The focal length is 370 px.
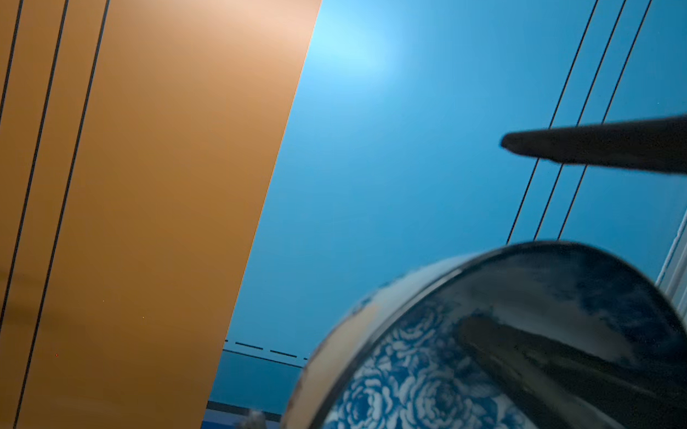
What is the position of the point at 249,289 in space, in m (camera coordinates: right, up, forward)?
(-0.114, -0.083, 0.420)

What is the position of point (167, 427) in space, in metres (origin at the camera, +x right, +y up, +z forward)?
(-0.214, -0.242, 0.410)

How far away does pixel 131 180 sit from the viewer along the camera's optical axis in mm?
361

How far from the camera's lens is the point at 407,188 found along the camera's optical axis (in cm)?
46.8

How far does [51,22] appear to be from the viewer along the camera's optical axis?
319 millimetres

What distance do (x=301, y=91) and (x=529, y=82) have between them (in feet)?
0.941

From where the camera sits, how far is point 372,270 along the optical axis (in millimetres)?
469

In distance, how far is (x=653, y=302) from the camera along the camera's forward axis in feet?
0.391

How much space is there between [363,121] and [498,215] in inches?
8.51

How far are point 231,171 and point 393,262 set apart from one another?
0.739 ft

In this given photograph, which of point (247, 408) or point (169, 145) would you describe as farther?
point (247, 408)

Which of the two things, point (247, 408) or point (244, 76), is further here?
point (247, 408)

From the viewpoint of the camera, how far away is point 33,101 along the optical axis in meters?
0.322

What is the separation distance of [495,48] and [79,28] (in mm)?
457

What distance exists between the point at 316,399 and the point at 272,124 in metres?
0.365

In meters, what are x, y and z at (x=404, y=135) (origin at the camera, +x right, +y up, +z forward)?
(0.067, 0.087, 0.457)

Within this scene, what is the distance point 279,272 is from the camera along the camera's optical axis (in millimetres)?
430

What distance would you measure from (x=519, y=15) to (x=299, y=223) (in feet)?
1.138

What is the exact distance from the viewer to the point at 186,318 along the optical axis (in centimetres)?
40.0

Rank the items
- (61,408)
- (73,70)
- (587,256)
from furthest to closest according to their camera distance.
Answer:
(61,408), (73,70), (587,256)

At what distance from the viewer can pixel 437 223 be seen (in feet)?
1.604

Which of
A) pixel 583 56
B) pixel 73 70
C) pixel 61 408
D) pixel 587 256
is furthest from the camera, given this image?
pixel 583 56

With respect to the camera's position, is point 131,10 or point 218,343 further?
point 218,343
